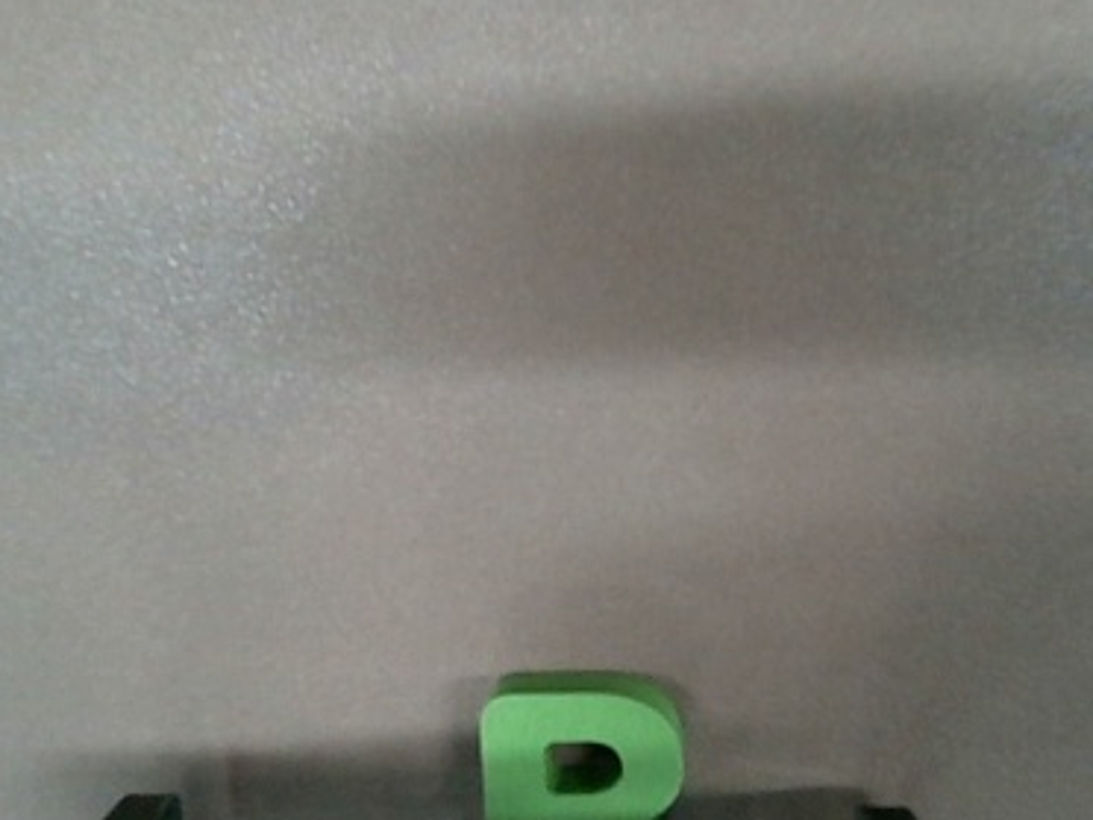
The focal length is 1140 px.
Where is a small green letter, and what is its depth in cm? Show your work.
Position in the image: (586, 747)
Endpoints: (486, 799), (674, 799)
Size in the image = 674 - 486 = 188 px
Real size ≈ 2.3 cm
Distance from the camera = focal length * real size / size in the image = 1140 * 2.3 / 188 = 13.9 cm
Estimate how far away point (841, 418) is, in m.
0.139
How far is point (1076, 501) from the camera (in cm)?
14.0
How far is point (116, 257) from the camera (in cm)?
13.9
